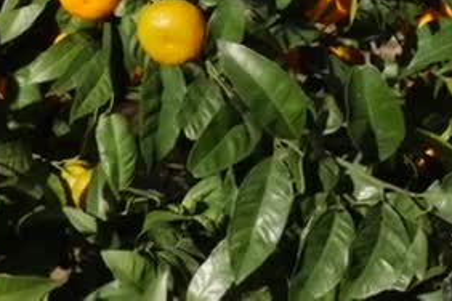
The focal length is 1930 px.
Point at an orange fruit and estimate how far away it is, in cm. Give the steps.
Pixel: (172, 31)
Opposite edges: (138, 21), (202, 40)
Size in pixels = √((202 − 138)² + (40 − 21)²) = 67 px
Real size ≈ 5.2 cm
Distance from the camera = focal length × real size / size in pixels = 1930 × 5.2 / 67 = 149.8 cm
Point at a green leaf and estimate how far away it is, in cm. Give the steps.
Pixel: (258, 216)
Opposite edges: (238, 282), (278, 159)
Size in pixels = √((278 − 238)² + (282 − 159)²) = 129 px
Real size ≈ 9.9 cm
Distance from the camera = focal length × real size / size in pixels = 1930 × 9.9 / 129 = 148.1 cm
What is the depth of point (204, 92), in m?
1.513
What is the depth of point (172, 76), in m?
1.526
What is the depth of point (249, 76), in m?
1.452
